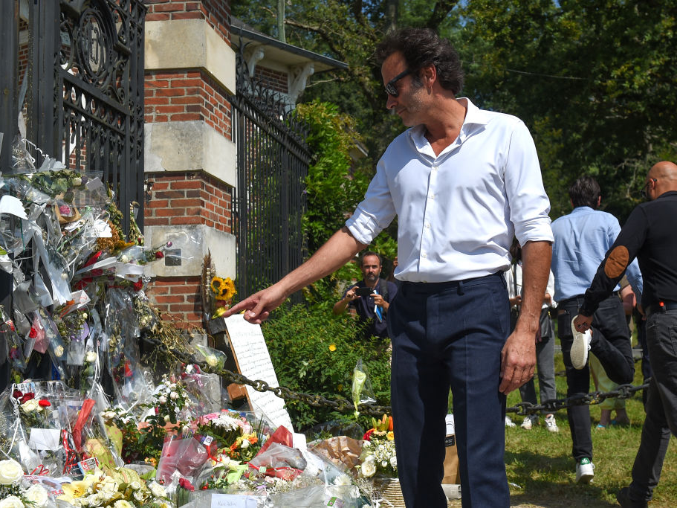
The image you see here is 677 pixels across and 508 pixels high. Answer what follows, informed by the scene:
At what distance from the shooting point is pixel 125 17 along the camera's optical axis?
5550 mm

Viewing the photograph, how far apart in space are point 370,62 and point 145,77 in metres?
15.9

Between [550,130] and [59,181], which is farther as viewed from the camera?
[550,130]

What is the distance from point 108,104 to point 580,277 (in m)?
3.67

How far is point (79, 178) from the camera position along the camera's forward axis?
4058 millimetres

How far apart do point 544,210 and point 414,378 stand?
2.49 feet

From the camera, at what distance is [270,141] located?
330 inches

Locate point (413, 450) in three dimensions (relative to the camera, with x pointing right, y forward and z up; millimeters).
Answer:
(274, 2715, -716)

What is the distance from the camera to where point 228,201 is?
6.69 m

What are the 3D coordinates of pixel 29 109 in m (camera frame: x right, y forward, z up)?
(-1.77, 4.26, 0.83)

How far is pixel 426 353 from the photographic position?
2.67 meters

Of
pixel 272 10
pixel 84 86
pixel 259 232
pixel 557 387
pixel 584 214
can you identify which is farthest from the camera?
pixel 272 10

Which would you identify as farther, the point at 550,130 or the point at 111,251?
the point at 550,130

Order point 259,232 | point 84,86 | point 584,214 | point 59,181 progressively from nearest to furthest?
point 59,181 < point 84,86 < point 584,214 < point 259,232

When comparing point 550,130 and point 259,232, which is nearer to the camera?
point 259,232

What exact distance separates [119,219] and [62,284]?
0.93m

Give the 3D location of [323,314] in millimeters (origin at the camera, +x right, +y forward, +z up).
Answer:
(-148, 7426, -609)

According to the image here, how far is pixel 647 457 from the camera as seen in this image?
4313 millimetres

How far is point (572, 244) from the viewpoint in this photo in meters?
5.74

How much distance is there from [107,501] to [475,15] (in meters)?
16.9

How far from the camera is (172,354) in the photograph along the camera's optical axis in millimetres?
5281

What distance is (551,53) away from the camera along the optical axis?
17.9 meters

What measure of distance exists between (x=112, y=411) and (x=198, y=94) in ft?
8.87
